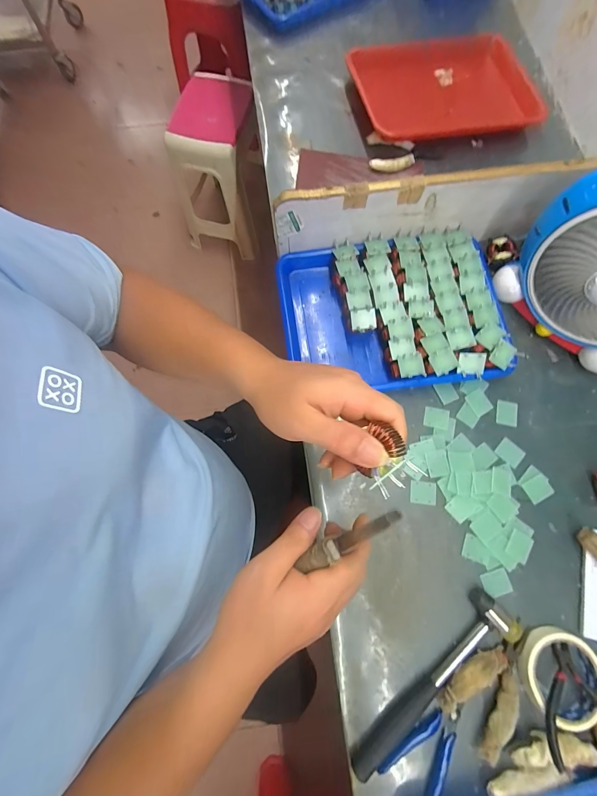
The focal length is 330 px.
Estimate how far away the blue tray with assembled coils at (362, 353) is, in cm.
50.3
